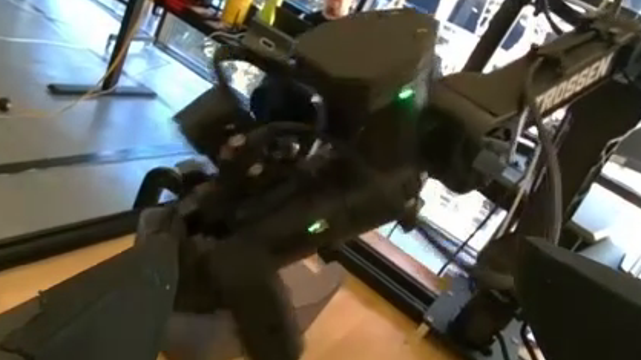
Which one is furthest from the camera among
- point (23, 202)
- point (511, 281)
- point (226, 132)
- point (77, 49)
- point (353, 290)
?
point (77, 49)

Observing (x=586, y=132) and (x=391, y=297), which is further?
(x=391, y=297)

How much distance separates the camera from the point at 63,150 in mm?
2361

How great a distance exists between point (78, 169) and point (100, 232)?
6.579 ft

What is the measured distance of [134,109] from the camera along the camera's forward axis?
3174 millimetres

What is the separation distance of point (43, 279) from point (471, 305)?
0.510 metres

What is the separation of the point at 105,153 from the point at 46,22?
1.905 meters

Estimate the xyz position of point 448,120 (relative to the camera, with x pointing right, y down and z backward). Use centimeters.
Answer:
(8.0, -3.8, -31.6)

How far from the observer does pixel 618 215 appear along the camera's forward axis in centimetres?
315.9

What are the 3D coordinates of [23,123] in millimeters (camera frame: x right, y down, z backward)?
(-1497, -286, -2416)

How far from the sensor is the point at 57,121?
2577 mm

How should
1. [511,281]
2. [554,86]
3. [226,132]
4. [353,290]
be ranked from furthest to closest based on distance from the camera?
1. [353,290]
2. [511,281]
3. [554,86]
4. [226,132]

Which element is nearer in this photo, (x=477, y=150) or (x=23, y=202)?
(x=477, y=150)

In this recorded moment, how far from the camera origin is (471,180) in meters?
0.312

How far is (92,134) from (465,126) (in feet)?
8.801

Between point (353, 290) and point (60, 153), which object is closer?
point (353, 290)

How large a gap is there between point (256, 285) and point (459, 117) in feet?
0.545

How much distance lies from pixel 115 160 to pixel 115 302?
2658 mm

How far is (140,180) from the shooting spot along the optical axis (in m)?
2.463

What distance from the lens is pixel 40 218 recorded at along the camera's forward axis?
1.881 m

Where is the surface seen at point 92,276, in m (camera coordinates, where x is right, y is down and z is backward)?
(-0.038, 0.016, -0.082)

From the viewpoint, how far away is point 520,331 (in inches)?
26.94

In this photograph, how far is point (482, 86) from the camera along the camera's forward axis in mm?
357
